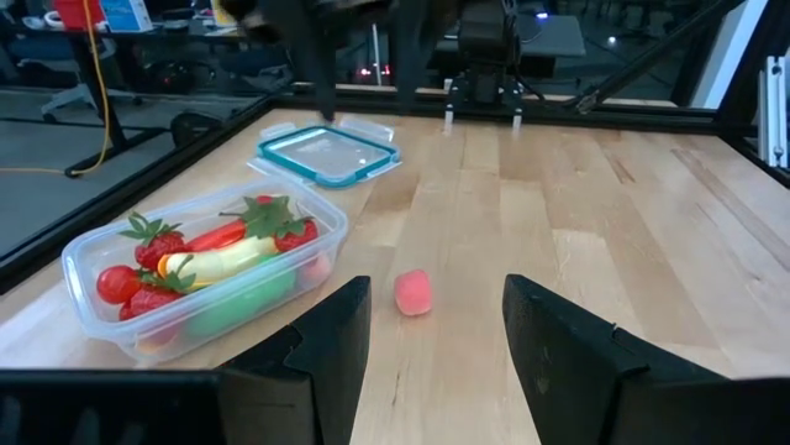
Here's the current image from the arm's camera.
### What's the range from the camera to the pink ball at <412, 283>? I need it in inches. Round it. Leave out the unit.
11

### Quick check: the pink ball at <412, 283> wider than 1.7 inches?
nope

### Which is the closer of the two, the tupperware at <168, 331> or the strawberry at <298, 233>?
tupperware

